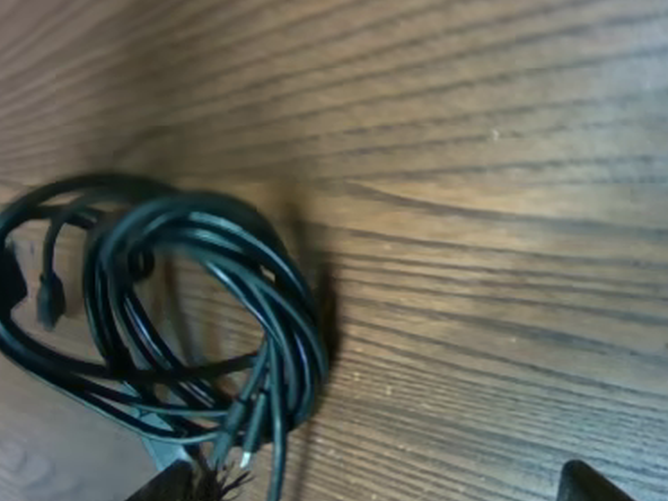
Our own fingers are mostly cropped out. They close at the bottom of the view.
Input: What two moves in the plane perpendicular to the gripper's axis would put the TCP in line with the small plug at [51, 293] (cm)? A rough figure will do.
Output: The alignment correction needed for the small plug at [51, 293] in the tool frame is 17 cm left and 5 cm down.
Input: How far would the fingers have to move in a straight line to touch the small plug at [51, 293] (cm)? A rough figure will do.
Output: The distance separating the small plug at [51, 293] from the fingertips is 25 cm.
